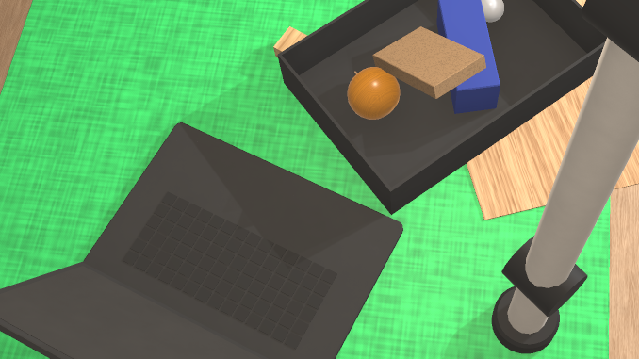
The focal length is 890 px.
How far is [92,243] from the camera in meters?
1.208

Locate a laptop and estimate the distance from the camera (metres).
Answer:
(206,287), 1.154 metres

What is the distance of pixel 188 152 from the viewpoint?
4.076 feet

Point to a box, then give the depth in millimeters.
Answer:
(430, 61), 1159 millimeters

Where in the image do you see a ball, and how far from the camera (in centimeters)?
[492, 8], 126.8 centimeters

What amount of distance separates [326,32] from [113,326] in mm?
495

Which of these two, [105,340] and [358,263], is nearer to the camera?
[105,340]

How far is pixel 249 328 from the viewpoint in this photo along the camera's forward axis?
112.6 centimetres

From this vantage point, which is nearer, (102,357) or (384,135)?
(102,357)

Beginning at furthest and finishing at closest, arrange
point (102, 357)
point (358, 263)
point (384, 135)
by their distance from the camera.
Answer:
point (384, 135) → point (358, 263) → point (102, 357)

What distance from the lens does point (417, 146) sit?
1223 millimetres

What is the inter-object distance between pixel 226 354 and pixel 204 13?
546 millimetres

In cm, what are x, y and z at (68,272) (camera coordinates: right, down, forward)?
(-31.8, 11.8, 113.9)

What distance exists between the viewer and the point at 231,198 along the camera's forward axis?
47.48 inches

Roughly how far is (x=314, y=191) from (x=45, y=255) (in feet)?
1.216

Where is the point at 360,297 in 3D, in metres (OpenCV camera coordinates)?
(0.052, 0.150, 1.130)

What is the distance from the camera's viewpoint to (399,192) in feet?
3.735

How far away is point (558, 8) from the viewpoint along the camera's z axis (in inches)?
49.63

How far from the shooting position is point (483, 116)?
1234 mm

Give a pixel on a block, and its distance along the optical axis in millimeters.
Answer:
(470, 34), 1218 millimeters

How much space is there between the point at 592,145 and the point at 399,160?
1.912ft
